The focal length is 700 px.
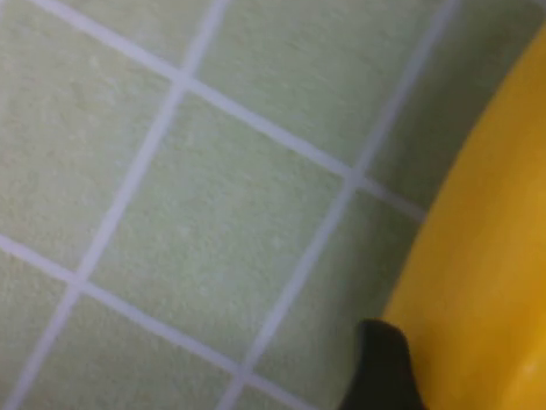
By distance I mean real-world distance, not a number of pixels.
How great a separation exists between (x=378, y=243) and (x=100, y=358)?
67mm

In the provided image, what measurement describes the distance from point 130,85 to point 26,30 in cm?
2.5

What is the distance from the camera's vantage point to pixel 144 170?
6.09 inches

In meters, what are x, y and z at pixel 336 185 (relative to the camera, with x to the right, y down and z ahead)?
(0.014, -0.004, 0.151)

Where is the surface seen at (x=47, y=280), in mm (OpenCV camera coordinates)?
(-50, 17, 158)

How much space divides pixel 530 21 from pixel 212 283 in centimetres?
8.6

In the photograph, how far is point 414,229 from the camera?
0.15m

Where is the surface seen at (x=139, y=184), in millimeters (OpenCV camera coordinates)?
(-29, -5, 155)

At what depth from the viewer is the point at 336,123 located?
0.494 feet

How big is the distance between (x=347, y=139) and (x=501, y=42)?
37mm

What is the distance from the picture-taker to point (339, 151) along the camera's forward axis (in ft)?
0.49

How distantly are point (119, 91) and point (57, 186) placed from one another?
0.03 meters

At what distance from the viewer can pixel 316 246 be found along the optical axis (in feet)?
0.50

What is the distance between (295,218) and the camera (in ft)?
0.50

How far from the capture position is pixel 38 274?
0.16 m

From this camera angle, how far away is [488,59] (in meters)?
0.15

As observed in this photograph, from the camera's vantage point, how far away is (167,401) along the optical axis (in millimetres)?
158

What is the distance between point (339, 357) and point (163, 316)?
0.132 ft
